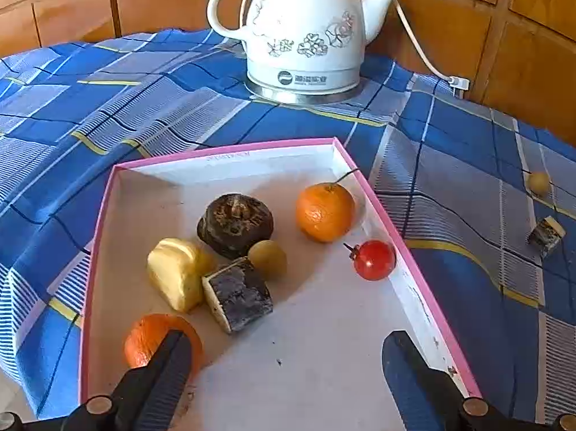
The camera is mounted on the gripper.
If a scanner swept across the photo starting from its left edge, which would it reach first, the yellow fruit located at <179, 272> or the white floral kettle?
the yellow fruit
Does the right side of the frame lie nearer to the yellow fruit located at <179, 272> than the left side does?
no
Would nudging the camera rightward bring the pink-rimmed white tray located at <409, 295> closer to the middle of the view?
yes
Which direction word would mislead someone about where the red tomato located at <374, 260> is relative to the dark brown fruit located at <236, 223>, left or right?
left
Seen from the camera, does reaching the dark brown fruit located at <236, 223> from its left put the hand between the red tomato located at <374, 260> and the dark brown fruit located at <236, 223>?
no
